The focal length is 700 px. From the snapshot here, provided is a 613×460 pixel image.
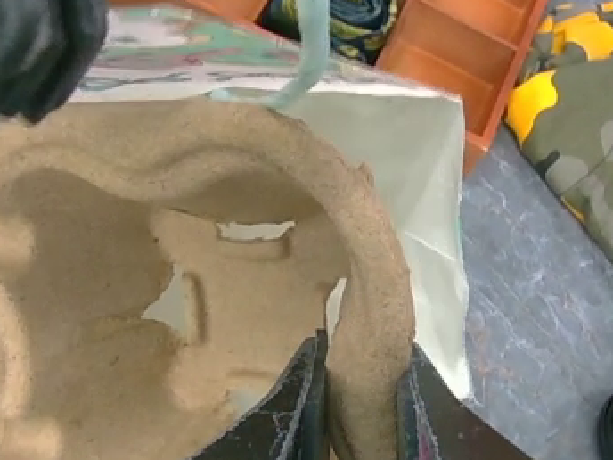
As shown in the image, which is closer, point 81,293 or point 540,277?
point 81,293

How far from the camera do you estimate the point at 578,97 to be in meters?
0.494

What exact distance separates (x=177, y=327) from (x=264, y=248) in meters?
0.037

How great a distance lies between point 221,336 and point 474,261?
0.325 m

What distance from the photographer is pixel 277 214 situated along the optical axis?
0.157 meters

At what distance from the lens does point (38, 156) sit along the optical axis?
13.7cm

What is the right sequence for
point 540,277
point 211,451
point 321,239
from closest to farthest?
1. point 211,451
2. point 321,239
3. point 540,277

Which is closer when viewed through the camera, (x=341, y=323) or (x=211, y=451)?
(x=211, y=451)

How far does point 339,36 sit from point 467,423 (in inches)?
15.29

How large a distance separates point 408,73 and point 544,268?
173 millimetres

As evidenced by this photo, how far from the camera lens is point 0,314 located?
0.496 ft

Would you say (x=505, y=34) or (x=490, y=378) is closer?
(x=490, y=378)

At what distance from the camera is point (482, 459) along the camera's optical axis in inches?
3.24

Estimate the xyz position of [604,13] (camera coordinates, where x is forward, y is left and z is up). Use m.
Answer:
(0.565, -0.249, 0.181)

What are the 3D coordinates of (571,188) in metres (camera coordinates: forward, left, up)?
(0.484, -0.189, 0.030)

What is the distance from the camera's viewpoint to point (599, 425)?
1.426ft

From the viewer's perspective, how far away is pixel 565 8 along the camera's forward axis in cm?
55.5

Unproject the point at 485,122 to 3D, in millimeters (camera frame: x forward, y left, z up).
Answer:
(472, -123, 74)

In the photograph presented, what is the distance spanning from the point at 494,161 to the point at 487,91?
0.056m

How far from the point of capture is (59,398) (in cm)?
16.4

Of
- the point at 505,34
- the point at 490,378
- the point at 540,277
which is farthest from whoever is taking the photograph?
the point at 505,34

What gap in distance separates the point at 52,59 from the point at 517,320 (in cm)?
42.9

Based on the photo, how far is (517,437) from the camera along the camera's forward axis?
429 millimetres
